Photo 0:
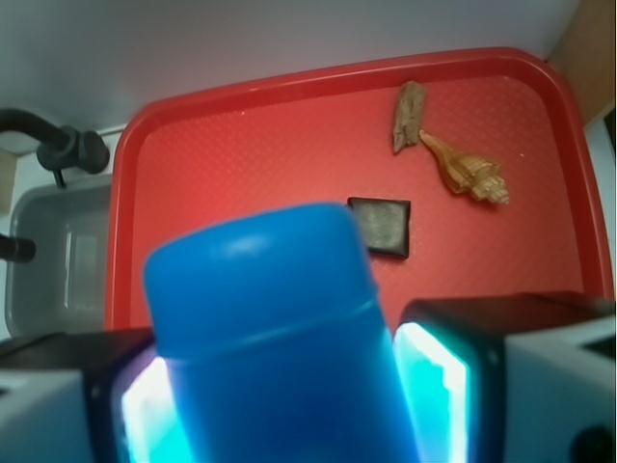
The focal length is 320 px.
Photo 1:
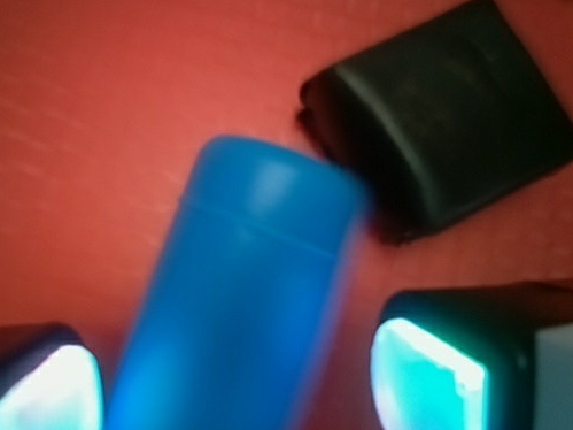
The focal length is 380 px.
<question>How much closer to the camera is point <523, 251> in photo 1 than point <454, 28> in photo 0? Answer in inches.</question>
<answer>5.4 inches</answer>
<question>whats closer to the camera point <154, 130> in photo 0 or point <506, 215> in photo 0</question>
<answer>point <506, 215> in photo 0</answer>
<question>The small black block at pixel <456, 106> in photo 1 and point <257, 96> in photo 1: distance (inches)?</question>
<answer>1.9 inches</answer>
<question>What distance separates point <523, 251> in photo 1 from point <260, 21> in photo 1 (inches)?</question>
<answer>3.9 inches</answer>
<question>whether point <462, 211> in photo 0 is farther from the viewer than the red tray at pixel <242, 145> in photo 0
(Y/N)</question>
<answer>N</answer>
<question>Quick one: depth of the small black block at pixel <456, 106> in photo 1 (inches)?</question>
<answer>3.4 inches</answer>
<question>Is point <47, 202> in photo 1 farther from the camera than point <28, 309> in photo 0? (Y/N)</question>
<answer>N</answer>
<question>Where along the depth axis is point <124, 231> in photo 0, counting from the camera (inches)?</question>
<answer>11.7 inches</answer>
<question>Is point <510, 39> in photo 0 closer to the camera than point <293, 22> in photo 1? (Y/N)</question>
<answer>N</answer>
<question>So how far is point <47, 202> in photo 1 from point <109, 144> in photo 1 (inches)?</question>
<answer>0.9 inches</answer>
